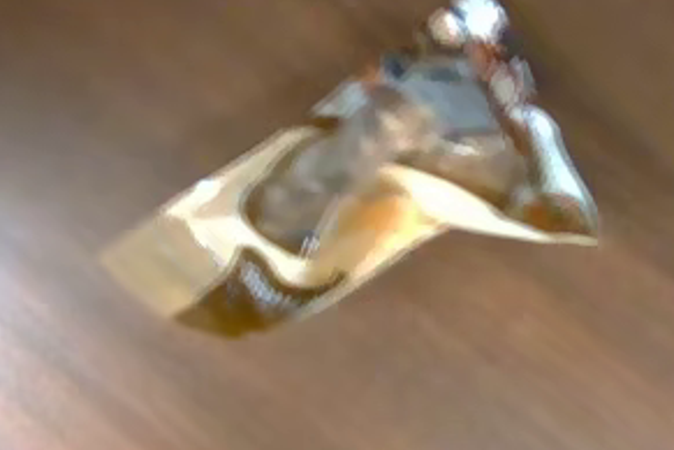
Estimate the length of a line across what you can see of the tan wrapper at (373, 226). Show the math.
Actual size ≈ 17.4 cm
Opposite edges: (224, 335), (538, 108)
Size in pixels = sqrt((538 - 224)^2 + (335 - 108)^2) = 387 px
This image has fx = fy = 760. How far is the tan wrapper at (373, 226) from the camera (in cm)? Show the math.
Distance from the camera = focal length * actual size / size in pixels = 760 * 17.4 / 387 = 34.2 cm
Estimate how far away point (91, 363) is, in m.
0.402
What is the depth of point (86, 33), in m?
0.384
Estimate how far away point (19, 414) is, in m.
0.407
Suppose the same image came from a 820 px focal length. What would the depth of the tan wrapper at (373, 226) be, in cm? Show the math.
Distance from the camera = focal length * actual size / size in pixels = 820 * 17.4 / 387 = 36.9 cm
